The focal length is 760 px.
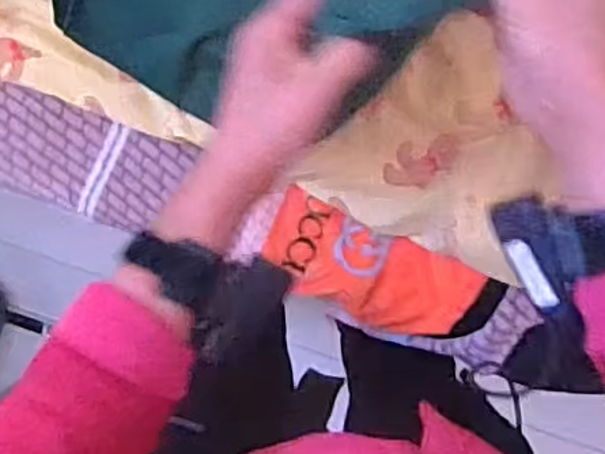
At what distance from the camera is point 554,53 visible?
1.330 feet

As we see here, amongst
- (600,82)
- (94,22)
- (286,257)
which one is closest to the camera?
(600,82)

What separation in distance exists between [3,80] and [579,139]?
583 mm

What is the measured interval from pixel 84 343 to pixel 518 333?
512 millimetres

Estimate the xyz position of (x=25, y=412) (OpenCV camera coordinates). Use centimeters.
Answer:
(-14.3, 9.5, 38.4)

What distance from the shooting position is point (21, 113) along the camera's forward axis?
77.7cm

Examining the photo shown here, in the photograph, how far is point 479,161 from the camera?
73.8cm

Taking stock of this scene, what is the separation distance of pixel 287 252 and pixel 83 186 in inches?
8.99

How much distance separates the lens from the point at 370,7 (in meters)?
0.436

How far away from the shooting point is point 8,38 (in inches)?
29.66

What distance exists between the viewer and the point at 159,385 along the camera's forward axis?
407mm

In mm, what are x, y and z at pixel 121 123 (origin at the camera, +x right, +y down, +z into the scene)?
(-191, -109, 780)

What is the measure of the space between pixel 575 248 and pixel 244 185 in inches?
6.96

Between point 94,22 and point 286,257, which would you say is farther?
point 286,257

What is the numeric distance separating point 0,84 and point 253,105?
46.2 centimetres

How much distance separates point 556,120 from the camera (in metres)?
0.416

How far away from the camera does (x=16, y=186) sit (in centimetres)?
79.9

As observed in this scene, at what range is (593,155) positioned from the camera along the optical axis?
0.414 metres

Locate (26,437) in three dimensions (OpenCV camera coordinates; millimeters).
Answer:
(-139, 105, 378)

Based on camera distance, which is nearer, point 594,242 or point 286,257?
point 594,242

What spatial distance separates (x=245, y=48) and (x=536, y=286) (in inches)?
8.36

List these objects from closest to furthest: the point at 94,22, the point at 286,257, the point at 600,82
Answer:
the point at 600,82
the point at 94,22
the point at 286,257
